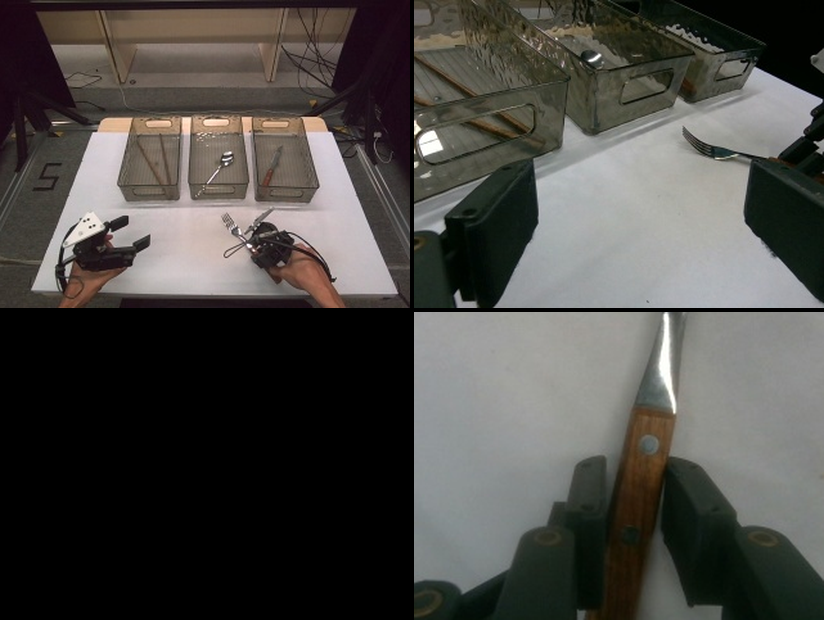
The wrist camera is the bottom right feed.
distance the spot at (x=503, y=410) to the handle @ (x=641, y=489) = 0.056 metres.
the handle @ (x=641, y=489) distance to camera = 0.084 metres.
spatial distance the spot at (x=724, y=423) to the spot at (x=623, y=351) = 0.041 metres.
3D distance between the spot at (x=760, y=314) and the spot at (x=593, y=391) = 0.060 metres.
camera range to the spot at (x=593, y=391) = 0.110 metres.
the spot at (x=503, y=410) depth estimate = 0.110 metres.
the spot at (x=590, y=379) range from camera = 0.110 metres.
